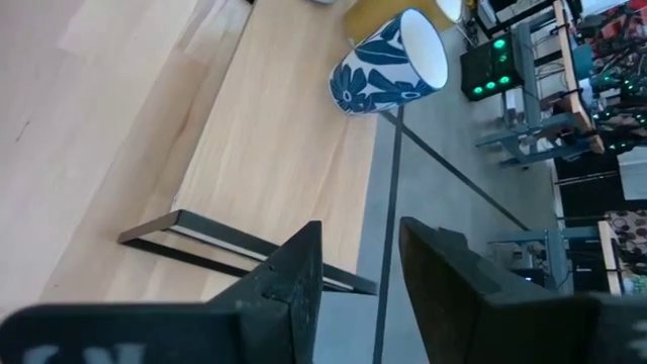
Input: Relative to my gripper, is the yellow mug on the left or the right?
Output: Right.
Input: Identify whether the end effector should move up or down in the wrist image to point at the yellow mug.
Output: Up.
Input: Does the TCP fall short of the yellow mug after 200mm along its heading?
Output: Yes.
